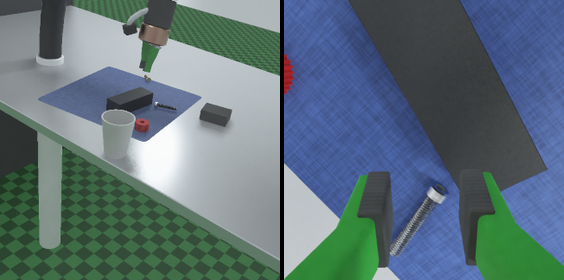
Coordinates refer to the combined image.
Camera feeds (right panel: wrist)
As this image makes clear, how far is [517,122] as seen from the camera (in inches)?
6.69

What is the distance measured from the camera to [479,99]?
169 mm

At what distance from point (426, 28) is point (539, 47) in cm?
7.7

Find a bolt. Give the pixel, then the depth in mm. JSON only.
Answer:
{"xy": [419, 216], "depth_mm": 219}

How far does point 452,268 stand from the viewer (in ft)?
0.79

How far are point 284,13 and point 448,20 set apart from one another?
0.11m

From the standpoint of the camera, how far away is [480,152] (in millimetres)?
177

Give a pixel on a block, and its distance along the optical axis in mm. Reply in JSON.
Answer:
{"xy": [452, 87], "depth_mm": 169}

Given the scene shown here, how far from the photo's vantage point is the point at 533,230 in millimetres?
225

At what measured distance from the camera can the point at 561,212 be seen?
0.719 feet

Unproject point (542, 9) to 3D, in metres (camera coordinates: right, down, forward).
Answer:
(0.071, -0.078, 0.187)

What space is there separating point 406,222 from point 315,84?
11.9 cm

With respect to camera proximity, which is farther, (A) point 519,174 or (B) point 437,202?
(B) point 437,202

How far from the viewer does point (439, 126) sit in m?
0.17

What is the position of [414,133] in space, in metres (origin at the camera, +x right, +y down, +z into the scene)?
(-0.006, -0.005, 0.215)

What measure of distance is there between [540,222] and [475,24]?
14.3 centimetres

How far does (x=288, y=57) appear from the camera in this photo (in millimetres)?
211

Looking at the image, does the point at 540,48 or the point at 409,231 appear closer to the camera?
the point at 540,48
